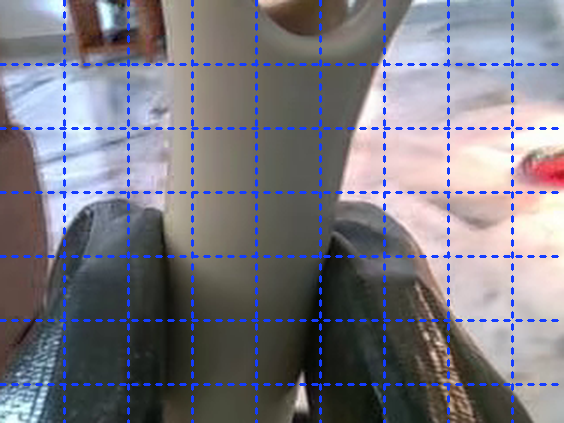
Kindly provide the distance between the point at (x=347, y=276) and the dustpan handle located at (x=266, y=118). roughly 2.2 cm
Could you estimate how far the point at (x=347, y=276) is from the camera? roughly 8.2 cm
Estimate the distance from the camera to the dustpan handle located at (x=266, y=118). roughly 7.1 cm
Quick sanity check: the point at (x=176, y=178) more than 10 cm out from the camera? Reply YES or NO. NO
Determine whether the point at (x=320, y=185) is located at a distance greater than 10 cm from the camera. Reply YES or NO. NO
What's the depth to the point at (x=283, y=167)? roughly 7.4 cm
